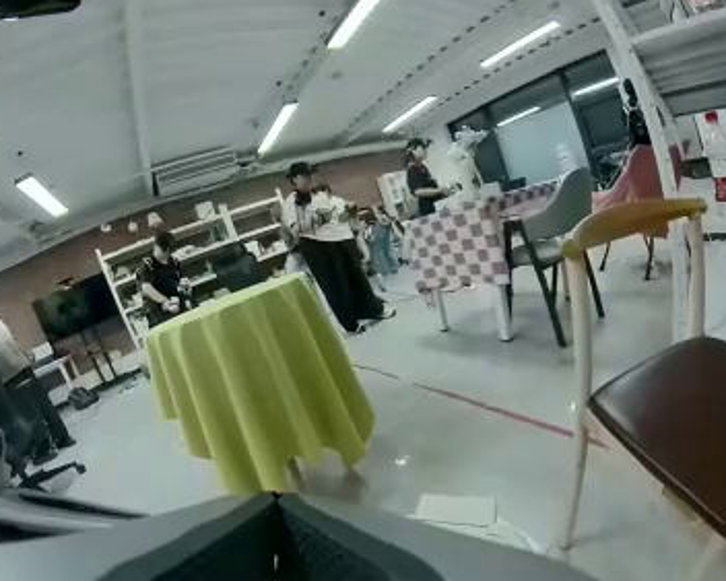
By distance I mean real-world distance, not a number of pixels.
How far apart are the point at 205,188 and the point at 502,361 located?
15.461 feet

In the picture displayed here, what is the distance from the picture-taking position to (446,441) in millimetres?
1047

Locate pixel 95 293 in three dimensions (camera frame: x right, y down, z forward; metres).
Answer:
(-3.801, -0.105, 3.456)

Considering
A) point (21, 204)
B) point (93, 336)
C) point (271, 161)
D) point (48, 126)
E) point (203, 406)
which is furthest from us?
point (271, 161)

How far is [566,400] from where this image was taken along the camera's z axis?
1.075m

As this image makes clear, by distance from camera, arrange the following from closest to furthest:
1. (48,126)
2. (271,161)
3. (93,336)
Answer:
(48,126)
(93,336)
(271,161)

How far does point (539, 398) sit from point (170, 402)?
4.412 ft

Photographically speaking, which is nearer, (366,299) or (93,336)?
(366,299)

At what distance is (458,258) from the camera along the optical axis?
5.907 feet

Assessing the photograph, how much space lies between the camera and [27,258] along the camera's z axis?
3.068 m

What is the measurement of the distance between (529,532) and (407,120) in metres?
5.785

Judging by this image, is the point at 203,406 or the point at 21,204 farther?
the point at 21,204

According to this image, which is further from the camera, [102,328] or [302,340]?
[102,328]

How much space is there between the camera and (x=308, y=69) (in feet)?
10.539

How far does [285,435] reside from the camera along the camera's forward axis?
796 millimetres

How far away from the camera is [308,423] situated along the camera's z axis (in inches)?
31.65

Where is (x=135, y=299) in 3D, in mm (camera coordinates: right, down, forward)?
(-3285, 28, 3758)

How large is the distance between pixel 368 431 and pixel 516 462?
48.4 cm

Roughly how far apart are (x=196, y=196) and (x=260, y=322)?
4.551 metres

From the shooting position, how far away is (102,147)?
2643 mm

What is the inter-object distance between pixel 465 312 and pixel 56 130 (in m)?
3.984

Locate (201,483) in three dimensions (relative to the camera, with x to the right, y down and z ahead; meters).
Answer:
(-0.676, 0.839, 1.054)

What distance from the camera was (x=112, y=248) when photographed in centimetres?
375.8
